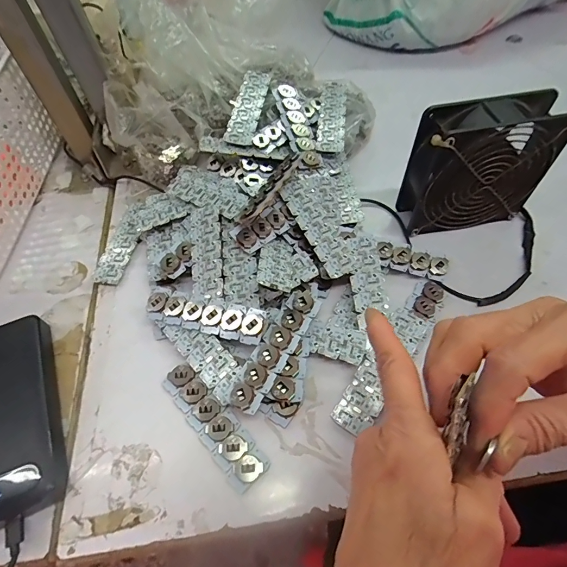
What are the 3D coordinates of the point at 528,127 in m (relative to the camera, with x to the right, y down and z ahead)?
(0.189, -0.120, 0.284)

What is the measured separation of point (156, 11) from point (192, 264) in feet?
1.08

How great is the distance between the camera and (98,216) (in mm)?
426

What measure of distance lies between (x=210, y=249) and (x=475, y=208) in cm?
25.7

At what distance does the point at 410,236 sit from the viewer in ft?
1.23

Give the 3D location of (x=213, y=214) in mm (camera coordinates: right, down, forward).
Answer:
(-65, -64, 342)

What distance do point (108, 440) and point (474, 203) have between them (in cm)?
37.6

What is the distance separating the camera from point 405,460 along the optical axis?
0.15 metres

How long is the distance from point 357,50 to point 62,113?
0.47 metres

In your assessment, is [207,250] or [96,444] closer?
[96,444]

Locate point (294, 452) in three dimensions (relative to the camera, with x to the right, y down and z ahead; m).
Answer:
(0.008, 0.124, 0.270)

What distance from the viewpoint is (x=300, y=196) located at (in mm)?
356

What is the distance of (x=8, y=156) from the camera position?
37.6 cm

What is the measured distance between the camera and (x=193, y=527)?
0.25 m

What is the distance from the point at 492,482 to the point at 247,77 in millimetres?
434

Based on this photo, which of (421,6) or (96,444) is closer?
(96,444)

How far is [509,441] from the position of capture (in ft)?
0.53

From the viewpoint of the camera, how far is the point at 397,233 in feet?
1.23

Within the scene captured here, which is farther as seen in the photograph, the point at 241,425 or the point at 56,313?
the point at 56,313

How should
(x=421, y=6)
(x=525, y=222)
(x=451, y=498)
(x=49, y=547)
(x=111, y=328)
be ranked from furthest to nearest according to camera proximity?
(x=421, y=6), (x=525, y=222), (x=111, y=328), (x=49, y=547), (x=451, y=498)

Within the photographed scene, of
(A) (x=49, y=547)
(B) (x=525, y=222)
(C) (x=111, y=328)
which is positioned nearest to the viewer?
(A) (x=49, y=547)

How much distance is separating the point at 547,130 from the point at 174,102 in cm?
36.1

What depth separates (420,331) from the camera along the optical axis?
301 millimetres
